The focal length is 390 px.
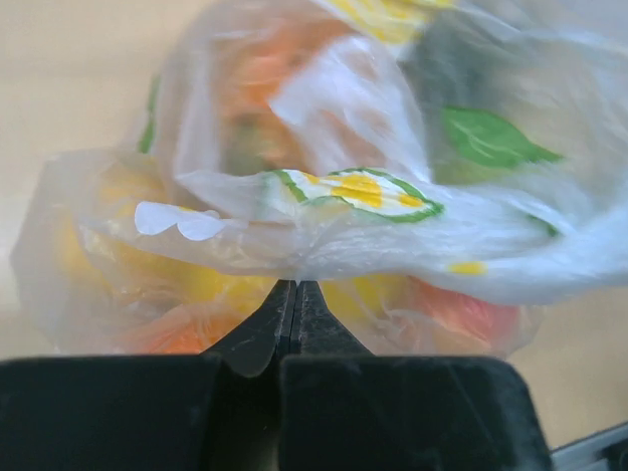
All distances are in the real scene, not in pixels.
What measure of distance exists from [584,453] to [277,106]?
0.349 metres

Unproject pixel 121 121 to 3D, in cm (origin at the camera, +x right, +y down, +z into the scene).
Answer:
(-11.3, -6.7, 23.1)

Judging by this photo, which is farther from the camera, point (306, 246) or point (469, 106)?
point (469, 106)

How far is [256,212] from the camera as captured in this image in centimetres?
17.6

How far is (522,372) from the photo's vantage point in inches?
11.75

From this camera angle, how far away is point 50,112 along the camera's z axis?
220 millimetres

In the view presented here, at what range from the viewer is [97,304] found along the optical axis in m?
0.210

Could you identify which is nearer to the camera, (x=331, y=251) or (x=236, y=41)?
(x=331, y=251)

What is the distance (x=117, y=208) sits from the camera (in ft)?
0.684

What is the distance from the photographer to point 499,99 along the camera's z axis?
273mm

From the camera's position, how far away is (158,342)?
20.1cm

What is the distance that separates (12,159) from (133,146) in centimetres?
6.2

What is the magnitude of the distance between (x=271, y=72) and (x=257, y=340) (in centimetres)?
18.3

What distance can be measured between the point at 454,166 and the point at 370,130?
0.213 feet

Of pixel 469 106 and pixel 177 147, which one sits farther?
pixel 469 106

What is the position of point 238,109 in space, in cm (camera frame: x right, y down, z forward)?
(-4.3, -7.1, 22.3)

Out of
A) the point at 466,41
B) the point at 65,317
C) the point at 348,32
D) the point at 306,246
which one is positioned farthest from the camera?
the point at 466,41

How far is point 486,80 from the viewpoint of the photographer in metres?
0.273

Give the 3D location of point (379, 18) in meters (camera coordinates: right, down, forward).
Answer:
(0.042, -0.139, 0.253)

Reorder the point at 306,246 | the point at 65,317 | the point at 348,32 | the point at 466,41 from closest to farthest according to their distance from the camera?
the point at 306,246
the point at 65,317
the point at 348,32
the point at 466,41

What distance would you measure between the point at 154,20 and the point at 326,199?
0.169 metres

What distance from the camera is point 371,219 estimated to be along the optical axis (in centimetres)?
17.8

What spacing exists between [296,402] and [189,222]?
0.148 meters
